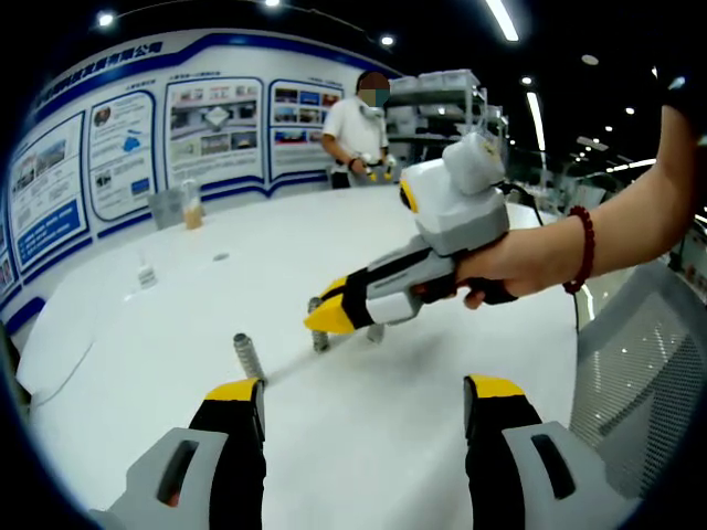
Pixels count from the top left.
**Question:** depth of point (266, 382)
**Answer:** about 7.2 inches

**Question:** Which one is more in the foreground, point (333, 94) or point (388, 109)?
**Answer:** point (333, 94)

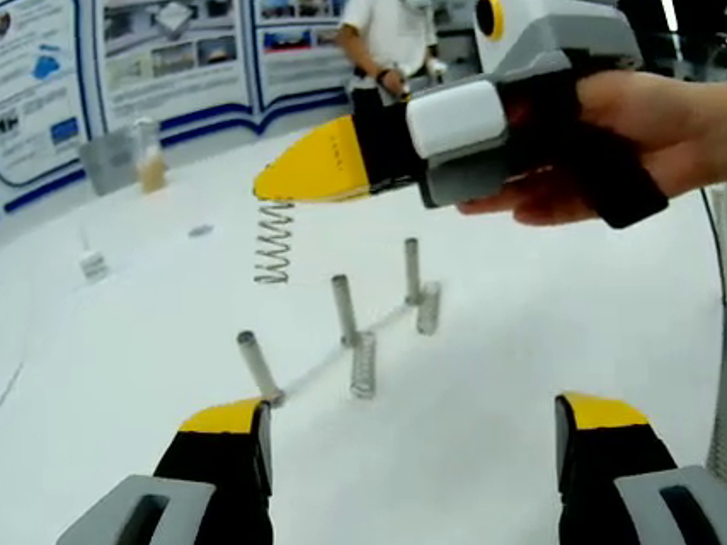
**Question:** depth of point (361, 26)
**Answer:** about 49.1 inches

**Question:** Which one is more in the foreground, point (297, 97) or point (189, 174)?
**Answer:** point (189, 174)

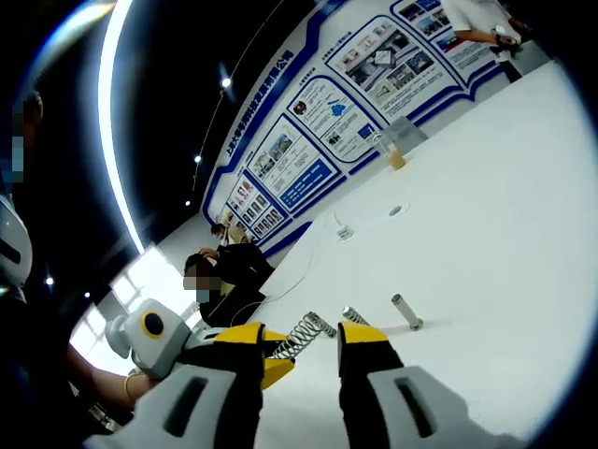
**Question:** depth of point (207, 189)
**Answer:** about 155.5 inches

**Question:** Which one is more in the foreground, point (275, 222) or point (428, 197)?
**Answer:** point (428, 197)

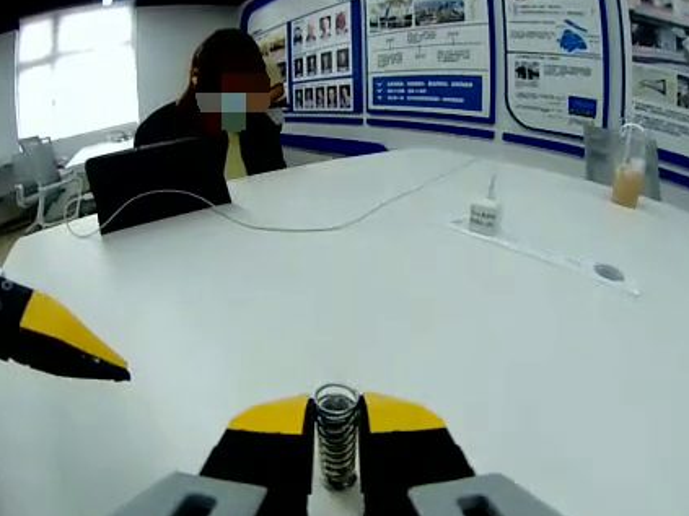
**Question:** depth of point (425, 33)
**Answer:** about 80.5 inches

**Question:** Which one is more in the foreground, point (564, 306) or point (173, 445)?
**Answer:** point (173, 445)

